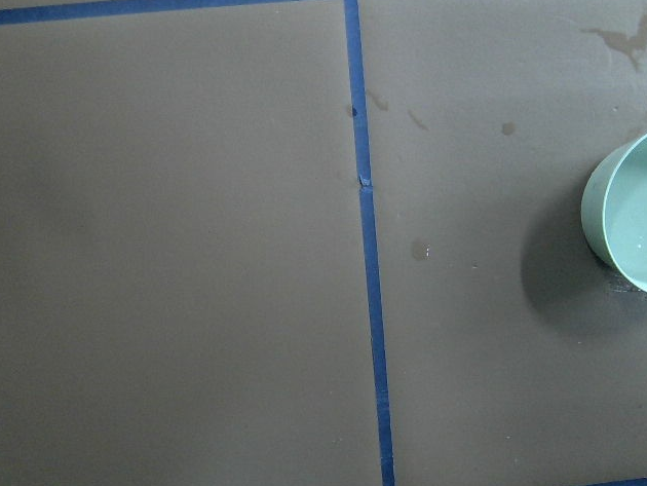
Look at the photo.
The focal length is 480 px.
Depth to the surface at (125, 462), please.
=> 0.353 m.
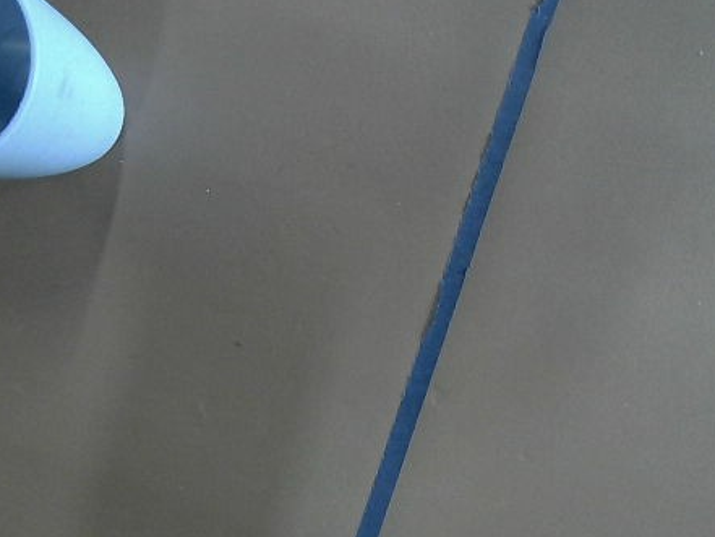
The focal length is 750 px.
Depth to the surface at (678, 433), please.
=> 0.339 m.
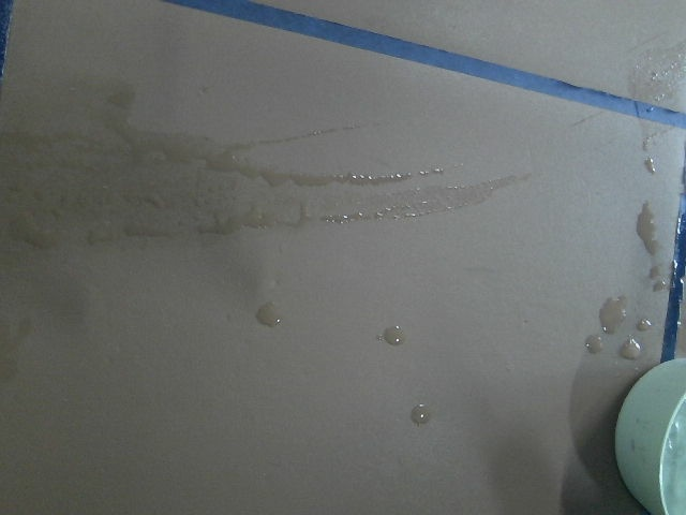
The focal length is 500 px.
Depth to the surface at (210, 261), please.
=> 0.246 m.
